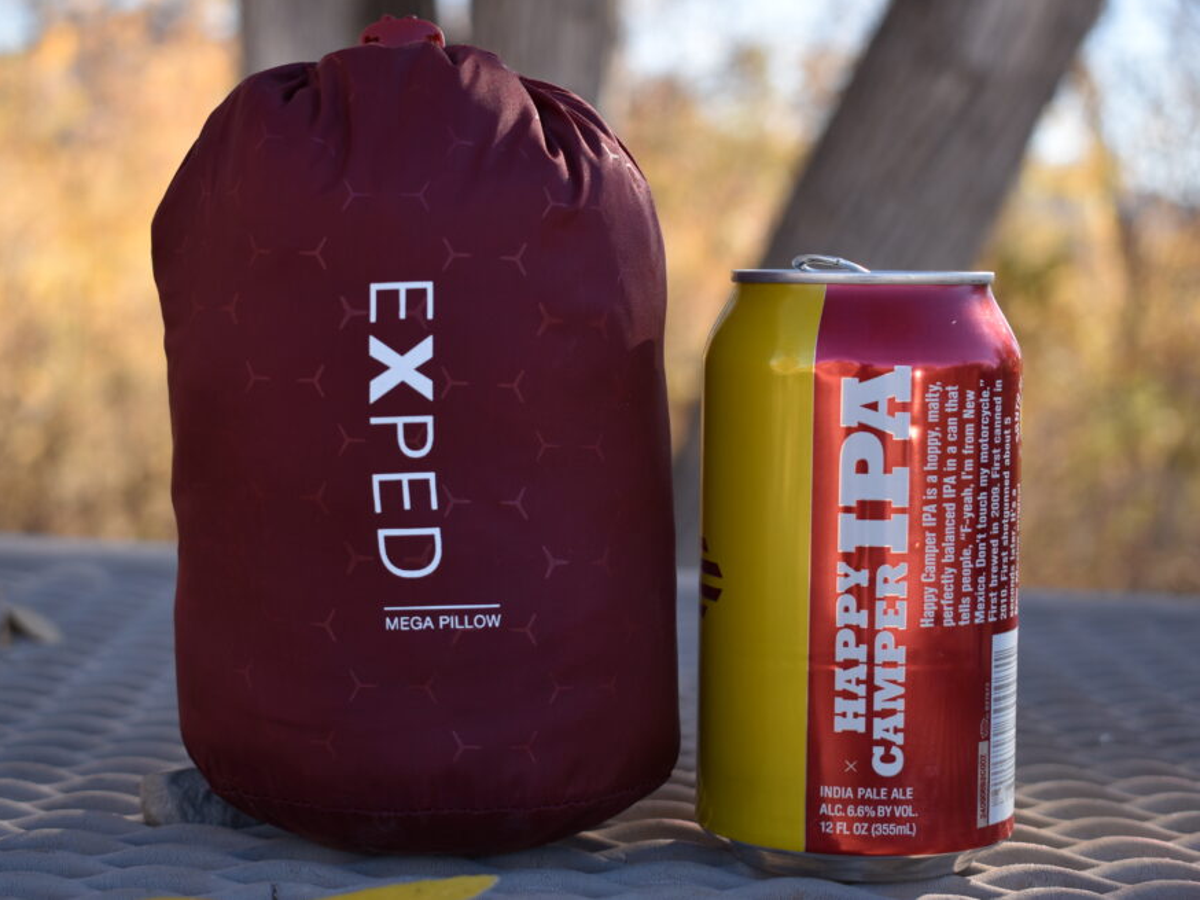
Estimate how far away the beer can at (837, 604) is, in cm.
62.0
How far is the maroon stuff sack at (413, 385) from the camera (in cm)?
62.3
